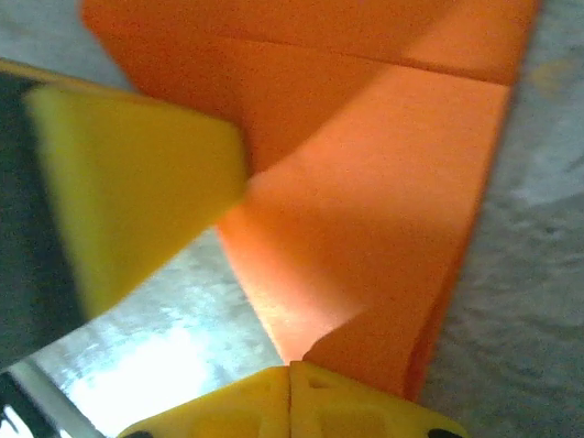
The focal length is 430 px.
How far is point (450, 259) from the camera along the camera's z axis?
6.8 cm

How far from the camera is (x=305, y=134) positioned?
77mm

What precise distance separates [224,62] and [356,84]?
2.9cm

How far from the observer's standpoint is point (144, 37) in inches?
3.73

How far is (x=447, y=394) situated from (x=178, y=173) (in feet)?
0.200

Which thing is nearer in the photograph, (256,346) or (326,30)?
(326,30)

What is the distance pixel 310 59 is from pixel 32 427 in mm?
284

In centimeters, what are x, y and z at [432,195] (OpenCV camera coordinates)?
(2.2, -0.4, 6.6)

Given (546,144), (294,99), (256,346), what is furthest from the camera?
(256,346)

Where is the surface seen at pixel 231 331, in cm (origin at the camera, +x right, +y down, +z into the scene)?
(-1.6, 2.9, 11.0)

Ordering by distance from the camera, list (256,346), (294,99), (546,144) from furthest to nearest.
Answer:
(256,346) → (294,99) → (546,144)

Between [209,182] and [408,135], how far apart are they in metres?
0.036

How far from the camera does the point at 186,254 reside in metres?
0.113

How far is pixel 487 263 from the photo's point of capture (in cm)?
6.5

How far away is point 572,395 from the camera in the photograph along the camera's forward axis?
0.063 meters

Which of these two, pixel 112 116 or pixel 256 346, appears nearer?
pixel 112 116

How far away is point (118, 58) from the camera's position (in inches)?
4.00

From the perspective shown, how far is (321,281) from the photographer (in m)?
0.084

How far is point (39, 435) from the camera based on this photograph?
252mm

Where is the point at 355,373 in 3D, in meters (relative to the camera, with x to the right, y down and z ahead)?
(0.013, 0.031, 0.085)

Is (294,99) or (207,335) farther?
(207,335)
